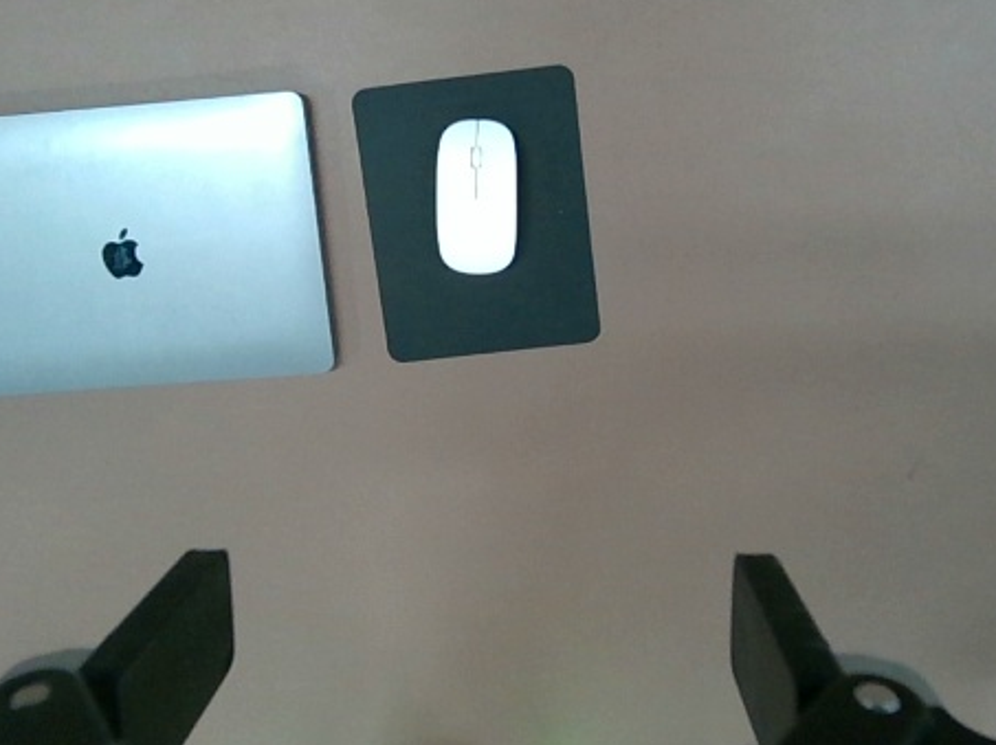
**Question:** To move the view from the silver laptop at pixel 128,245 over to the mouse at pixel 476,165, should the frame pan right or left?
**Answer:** Right

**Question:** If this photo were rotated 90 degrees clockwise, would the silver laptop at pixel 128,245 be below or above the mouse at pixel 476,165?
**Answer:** Above

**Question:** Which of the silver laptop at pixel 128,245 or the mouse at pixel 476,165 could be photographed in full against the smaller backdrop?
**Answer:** The mouse

